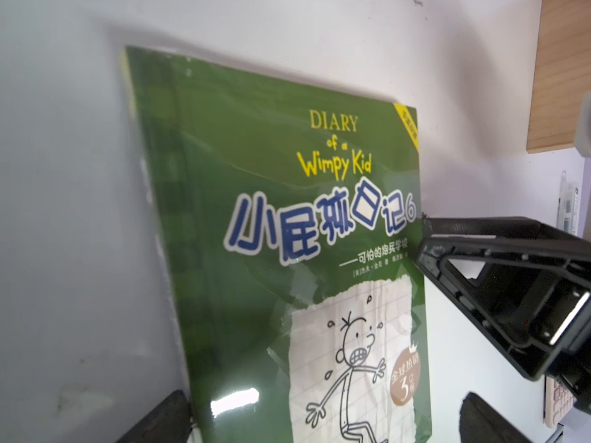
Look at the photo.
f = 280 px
Are the gripper and the green book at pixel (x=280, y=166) aligned to within 0.04 m? Answer: No
How much farther forward along the tool axis is the green book than the fingertips? Measure in metres. Answer: 0.051
